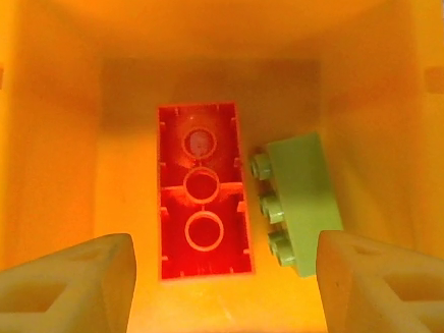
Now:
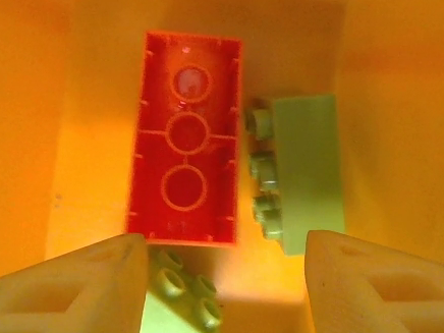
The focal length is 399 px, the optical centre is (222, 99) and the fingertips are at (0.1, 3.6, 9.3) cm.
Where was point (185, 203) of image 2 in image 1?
[207, 244]
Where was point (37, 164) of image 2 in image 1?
[80, 226]
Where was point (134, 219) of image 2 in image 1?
[166, 263]
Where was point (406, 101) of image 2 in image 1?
[372, 127]
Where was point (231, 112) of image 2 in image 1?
[236, 162]
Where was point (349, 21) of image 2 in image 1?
[323, 72]
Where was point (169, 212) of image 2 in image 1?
[194, 253]
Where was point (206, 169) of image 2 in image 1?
[221, 213]
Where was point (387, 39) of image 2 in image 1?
[350, 81]
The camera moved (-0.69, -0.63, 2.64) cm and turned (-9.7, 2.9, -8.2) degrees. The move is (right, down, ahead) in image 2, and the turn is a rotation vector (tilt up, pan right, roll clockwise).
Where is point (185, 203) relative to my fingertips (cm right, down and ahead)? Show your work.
Match in image 1: (207, 244)
Lens distortion: small
With the camera's turn undone = (207, 244) rotated by (9.7, -2.9, 8.2) degrees = (173, 167)
Parallax in y = 167 − 203 = -36 px
Pixels from centre = 167 − 99 = 68 px
Depth = (focal length × move down − pixels from centre × move ahead) / parallax = (399 × (-0.63) − 68 × 2.64) / (-36) = (-251.37 − 179.52) / (-36) = -430.89 / (-36) = 12.0 cm
Right of the camera = (x − centre x) × depth / focal length = (185 − 222) × 12.0 / 399 = -1.1 cm
Down from the camera = (y − centre y) × depth / focal length = (203 − 99) × 12.0 / 399 = 3.1 cm
From the fingertips = (right, down, depth) − fingertips = (-1.1, 3.1, 12.0) − (0.1, 3.6, 9.3) = (-1.2, -0.5, 2.7) cm
Would the fingertips close on that exact spot? no
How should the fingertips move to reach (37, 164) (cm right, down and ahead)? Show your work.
Match in image 1: (80, 226)
Lens distortion: small
With the camera's turn undone = (80, 226) rotated by (9.7, -2.9, 8.2) degrees = (50, 134)
Parallax in y = 134 − 164 = -30 px
Pixels from centre = 134 − 99 = 35 px
Depth = (focal length × move down − pixels from centre × move ahead) / parallax = (399 × (-0.63) − 35 × 2.64) / (-30) = (-251.37 − 92.4) / (-30) = -343.77 / (-30) = 11.5 cm
Right of the camera = (x − centre x) × depth / focal length = (37 − 222) × 11.5 / 399 = -5.3 cm
Down from the camera = (y − centre y) × depth / focal length = (164 − 99) × 11.5 / 399 = 1.9 cm
From the fingertips = (right, down, depth) − fingertips = (-5.3, 1.9, 11.5) − (0.1, 3.6, 9.3) = (-5.4, -1.7, 2.2) cm
Would the fingertips close on that exact spot? no
